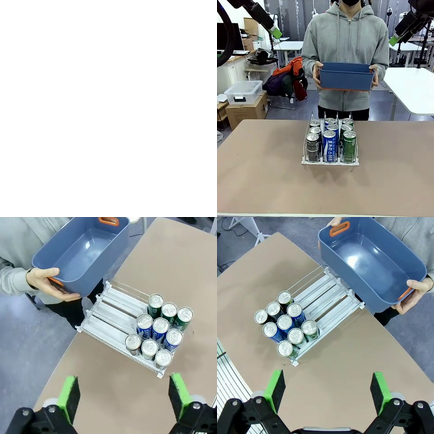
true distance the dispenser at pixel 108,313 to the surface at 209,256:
561 mm
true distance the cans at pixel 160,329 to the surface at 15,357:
1710 mm
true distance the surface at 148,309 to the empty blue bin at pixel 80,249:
318 mm
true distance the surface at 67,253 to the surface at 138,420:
626 mm
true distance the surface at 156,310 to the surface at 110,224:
326 mm
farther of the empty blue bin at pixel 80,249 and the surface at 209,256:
the surface at 209,256
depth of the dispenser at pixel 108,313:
739 mm
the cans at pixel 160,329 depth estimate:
539 mm
